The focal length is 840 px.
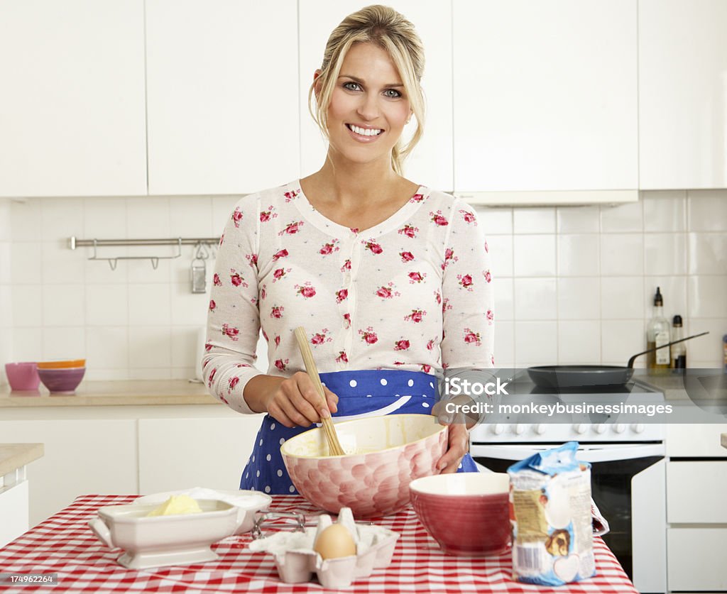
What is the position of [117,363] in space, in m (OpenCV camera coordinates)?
(-0.89, 0.24, 3.01)

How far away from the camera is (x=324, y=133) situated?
143 centimetres

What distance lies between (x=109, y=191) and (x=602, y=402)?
1.67 meters

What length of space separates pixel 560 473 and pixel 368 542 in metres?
0.20

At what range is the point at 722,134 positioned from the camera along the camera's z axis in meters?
2.67

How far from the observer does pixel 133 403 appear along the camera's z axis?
2529 mm

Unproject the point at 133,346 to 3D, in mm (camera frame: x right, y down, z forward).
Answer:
(-827, 179, 3014)

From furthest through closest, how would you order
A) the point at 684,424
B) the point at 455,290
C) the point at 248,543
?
the point at 684,424, the point at 455,290, the point at 248,543

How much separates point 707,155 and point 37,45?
2162 millimetres

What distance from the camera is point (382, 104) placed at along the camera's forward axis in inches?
52.7

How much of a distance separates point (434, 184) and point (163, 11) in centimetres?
102

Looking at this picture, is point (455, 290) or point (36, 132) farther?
point (36, 132)

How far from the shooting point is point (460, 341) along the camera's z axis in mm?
1358

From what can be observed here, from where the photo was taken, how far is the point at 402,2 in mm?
2648

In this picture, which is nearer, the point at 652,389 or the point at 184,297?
the point at 652,389

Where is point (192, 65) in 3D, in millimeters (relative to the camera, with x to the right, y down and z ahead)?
(-543, -736, 2660)

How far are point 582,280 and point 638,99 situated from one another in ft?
2.23

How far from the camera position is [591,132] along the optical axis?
8.75 ft

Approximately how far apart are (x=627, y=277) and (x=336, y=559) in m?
2.45

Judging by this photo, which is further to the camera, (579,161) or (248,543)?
(579,161)

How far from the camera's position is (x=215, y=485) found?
253cm

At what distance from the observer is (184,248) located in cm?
301

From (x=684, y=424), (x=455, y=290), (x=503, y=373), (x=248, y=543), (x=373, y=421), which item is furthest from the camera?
(x=503, y=373)
